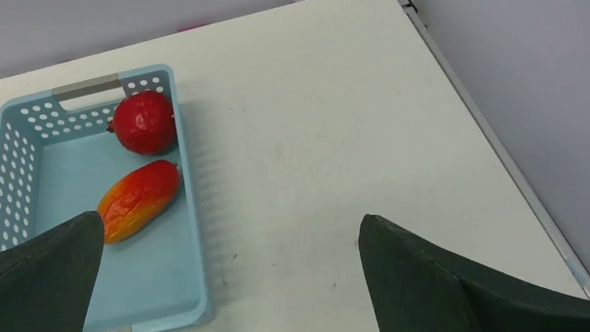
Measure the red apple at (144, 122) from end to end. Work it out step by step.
Real span ≈ 7.4 cm
Opposite edges: (110, 122), (174, 122)
Apparent span = 174 − 110 = 64 px
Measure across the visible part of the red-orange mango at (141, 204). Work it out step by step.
Real span ≈ 5.6 cm
Opposite edges: (120, 179), (153, 219)
Apparent span = √((153 − 120)² + (219 − 179)²) = 52 px
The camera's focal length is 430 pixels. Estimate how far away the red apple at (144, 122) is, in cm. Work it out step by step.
Distance = focal length × real span ÷ apparent span = 430 × 7.4 ÷ 64 = 49.7 cm
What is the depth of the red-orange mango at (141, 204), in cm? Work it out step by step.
Distance = focal length × real span ÷ apparent span = 430 × 5.6 ÷ 52 = 46.3 cm
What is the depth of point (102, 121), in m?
0.536
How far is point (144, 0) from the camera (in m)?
0.597
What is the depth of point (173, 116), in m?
0.483
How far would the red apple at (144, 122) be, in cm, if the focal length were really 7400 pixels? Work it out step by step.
Distance = focal length × real span ÷ apparent span = 7400 × 7.4 ÷ 64 = 855.6 cm
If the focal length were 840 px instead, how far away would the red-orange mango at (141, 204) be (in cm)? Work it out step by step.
Distance = focal length × real span ÷ apparent span = 840 × 5.6 ÷ 52 = 90.5 cm
